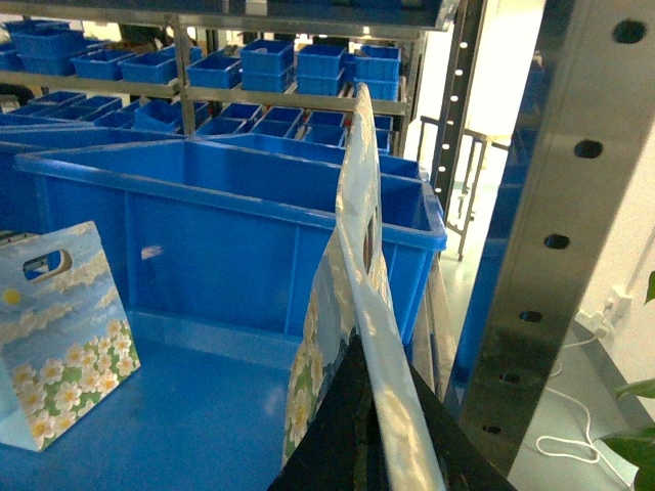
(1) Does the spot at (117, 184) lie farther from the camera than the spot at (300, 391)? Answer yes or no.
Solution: Yes.
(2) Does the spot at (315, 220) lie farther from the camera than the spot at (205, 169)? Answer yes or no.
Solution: No.
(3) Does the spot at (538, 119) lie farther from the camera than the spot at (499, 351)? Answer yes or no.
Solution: No.
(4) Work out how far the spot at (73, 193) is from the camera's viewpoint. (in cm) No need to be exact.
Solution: 44 centimetres.
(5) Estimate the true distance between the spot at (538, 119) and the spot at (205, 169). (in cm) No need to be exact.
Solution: 68 centimetres.
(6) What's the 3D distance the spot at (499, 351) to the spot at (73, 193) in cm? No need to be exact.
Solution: 45 centimetres.
